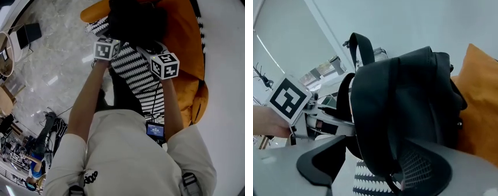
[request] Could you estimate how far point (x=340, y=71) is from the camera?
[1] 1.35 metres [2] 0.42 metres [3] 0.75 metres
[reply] [1] 1.35 metres
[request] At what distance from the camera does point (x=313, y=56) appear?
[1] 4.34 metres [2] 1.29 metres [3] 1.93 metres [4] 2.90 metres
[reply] [2] 1.29 metres
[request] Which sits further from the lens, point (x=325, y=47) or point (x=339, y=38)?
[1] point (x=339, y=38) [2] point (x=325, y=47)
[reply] [2] point (x=325, y=47)
